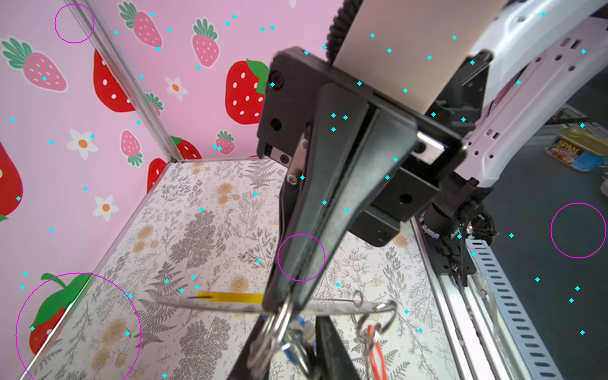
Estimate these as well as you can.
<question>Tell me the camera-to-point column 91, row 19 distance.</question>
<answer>approximately 490 mm</answer>
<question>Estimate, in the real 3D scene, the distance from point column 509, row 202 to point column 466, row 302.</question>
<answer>approximately 272 mm</answer>
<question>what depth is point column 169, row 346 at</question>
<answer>approximately 376 mm</answer>
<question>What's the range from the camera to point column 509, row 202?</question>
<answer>approximately 485 mm</answer>
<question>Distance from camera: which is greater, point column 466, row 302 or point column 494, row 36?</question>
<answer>point column 466, row 302</answer>
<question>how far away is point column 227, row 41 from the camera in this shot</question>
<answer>approximately 518 mm</answer>
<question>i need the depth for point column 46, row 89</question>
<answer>approximately 433 mm</answer>
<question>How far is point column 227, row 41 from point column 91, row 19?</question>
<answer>approximately 308 mm</answer>
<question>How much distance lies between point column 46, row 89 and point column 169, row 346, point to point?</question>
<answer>approximately 539 mm</answer>
